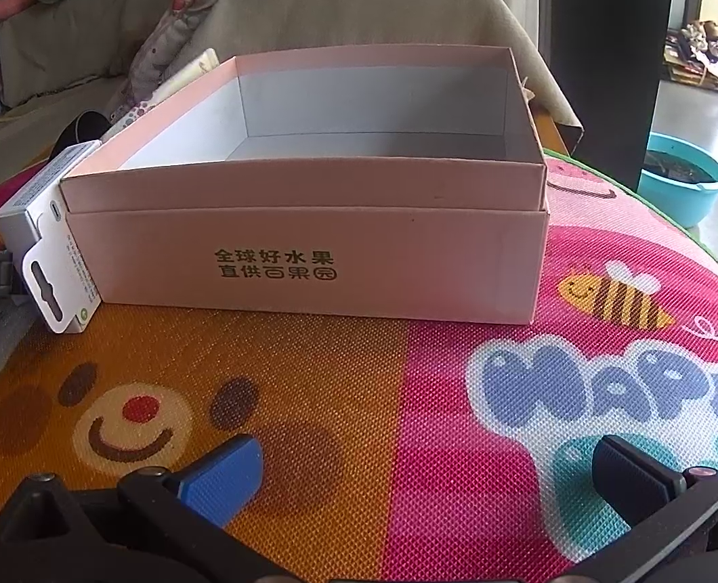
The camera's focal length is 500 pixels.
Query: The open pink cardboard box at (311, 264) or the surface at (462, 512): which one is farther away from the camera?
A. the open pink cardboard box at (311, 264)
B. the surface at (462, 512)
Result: A.
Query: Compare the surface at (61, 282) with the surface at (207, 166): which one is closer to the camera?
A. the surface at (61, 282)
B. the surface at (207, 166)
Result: B.
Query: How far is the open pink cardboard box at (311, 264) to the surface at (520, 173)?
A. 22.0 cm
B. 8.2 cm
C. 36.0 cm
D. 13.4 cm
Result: B.
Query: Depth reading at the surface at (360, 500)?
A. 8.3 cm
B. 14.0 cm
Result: B.
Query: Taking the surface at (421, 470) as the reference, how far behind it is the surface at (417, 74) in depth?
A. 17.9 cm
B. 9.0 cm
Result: A.
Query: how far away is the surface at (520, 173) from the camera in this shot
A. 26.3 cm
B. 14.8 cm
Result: B.
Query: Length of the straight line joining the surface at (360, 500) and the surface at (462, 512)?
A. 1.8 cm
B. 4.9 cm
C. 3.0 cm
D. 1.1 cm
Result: C.
